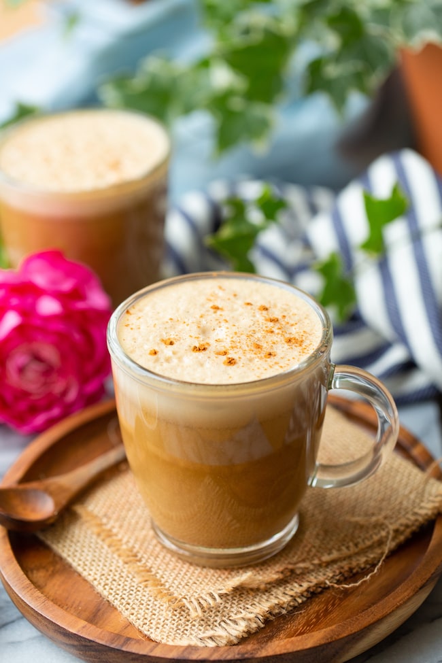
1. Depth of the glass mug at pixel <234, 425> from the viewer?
It's about 0.447 meters away.
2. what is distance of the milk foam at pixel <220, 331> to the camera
The depth is 0.466 meters.
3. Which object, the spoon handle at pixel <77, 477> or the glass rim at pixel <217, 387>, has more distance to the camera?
The spoon handle sits farther back.
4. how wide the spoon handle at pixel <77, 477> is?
Approximately 0.009 meters.
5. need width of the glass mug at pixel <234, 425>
Close to 0.096 meters.
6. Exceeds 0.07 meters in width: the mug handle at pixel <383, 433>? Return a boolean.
False
